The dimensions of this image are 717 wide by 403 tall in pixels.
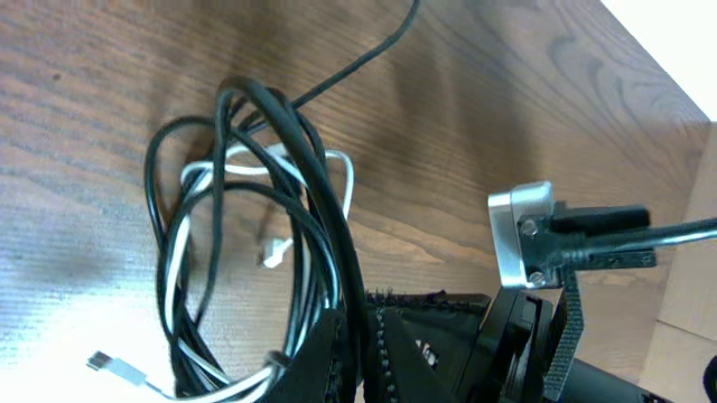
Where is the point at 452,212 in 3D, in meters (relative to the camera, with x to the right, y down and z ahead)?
(0.091, 0.010, 0.365)

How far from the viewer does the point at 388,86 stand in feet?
0.990

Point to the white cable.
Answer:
(243,170)

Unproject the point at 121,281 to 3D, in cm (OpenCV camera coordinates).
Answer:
(-14.7, 4.9, 22.1)

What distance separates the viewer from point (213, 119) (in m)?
0.234

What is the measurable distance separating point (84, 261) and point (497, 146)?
1.201ft

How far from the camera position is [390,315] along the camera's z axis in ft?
0.283

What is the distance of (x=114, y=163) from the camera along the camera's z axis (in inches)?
8.28

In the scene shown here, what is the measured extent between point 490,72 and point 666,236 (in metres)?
0.289

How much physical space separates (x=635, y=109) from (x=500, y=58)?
320 mm

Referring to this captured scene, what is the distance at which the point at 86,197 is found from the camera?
20.6 cm

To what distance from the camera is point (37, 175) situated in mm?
193

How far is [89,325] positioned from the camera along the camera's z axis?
0.709 ft

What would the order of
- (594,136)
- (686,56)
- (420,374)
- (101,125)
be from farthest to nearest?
(686,56), (594,136), (101,125), (420,374)

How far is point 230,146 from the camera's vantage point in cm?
24.0

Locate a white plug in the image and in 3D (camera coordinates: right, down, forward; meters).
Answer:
(109, 362), at (-0.157, 0.100, 0.225)

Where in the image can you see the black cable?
(297, 146)

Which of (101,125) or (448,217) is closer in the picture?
(101,125)

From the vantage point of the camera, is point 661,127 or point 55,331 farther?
point 661,127

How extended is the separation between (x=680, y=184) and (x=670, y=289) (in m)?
0.212
